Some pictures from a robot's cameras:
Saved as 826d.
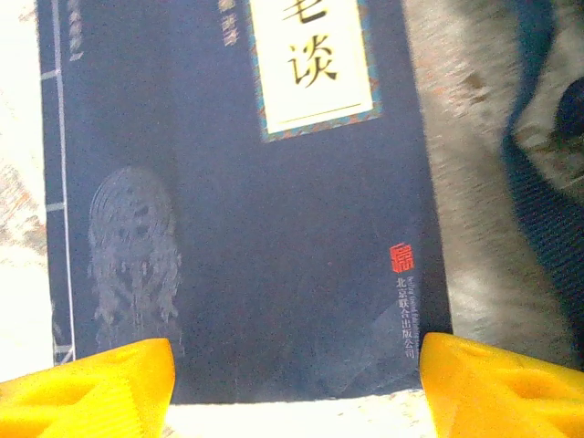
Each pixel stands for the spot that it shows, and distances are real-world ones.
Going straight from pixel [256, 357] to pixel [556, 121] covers 4 inches.
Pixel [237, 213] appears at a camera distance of 4 inches.
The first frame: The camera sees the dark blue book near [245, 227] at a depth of 4 inches.
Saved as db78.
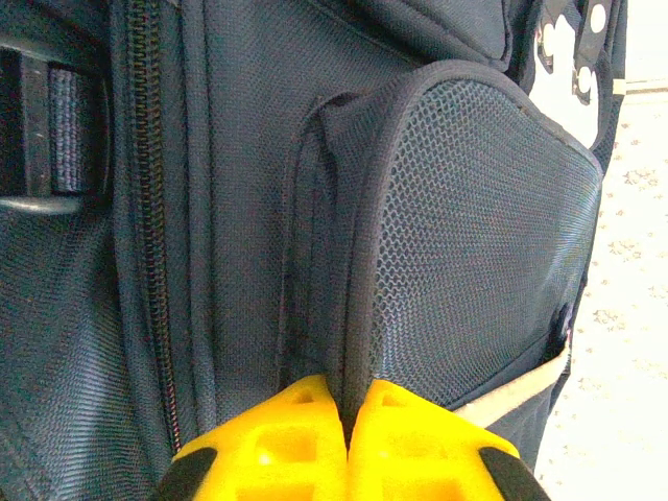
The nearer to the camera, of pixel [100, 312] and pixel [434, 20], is pixel [100, 312].
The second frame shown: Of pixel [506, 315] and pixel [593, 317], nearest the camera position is pixel [506, 315].
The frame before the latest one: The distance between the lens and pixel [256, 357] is 4 inches.
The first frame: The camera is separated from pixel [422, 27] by 4 inches.
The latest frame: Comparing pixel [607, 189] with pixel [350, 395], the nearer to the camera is pixel [350, 395].
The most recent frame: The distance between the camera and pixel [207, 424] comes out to 4 inches.
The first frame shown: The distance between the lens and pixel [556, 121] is 4 inches.
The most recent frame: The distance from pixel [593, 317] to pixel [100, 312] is 29 inches.
